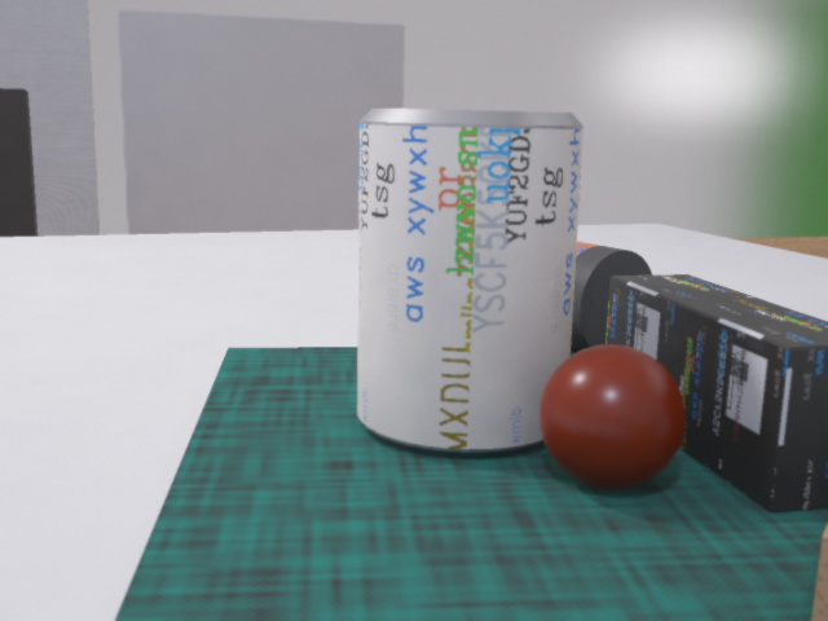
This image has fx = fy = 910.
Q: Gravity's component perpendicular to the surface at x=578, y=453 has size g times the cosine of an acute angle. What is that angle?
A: 75 deg
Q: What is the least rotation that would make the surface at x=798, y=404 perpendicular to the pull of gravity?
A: 90 deg
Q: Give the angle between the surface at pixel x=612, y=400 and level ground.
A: 62 deg
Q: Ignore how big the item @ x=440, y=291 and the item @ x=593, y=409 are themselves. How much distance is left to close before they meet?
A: 0.007 meters
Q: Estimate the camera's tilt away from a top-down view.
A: 78 deg
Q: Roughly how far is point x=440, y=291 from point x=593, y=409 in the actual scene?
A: 0.059 meters
